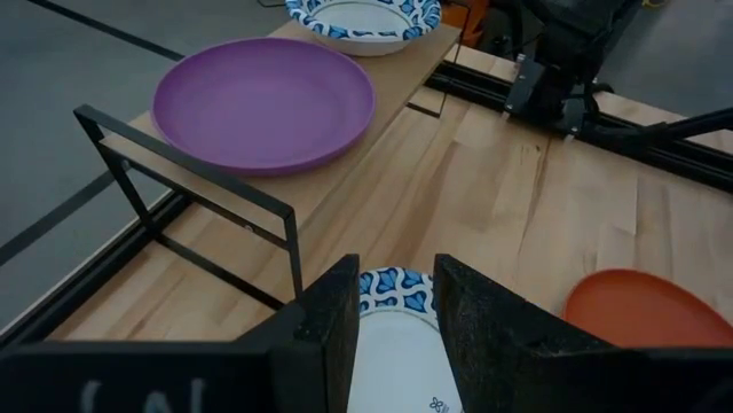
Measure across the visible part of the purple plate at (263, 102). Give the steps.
Actual size ~ 19.0 cm
Edge pixels: (152, 106), (373, 106)
Size in pixels = 373 - 152 = 221 px
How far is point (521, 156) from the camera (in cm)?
58.5
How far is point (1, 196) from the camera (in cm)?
155.5
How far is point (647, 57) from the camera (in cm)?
210.2
